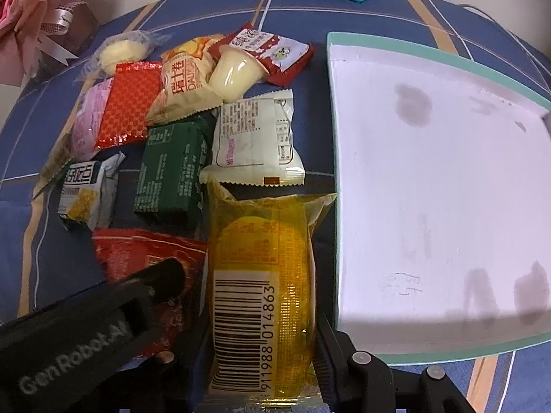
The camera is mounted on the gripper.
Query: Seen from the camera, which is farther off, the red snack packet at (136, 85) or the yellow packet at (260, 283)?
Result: Looks like the red snack packet.
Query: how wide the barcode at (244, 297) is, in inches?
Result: 0.9 inches
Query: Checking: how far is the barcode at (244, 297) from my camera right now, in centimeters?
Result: It's 8.5 centimeters away.
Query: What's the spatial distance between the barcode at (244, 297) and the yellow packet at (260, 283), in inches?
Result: It's about 0.3 inches.
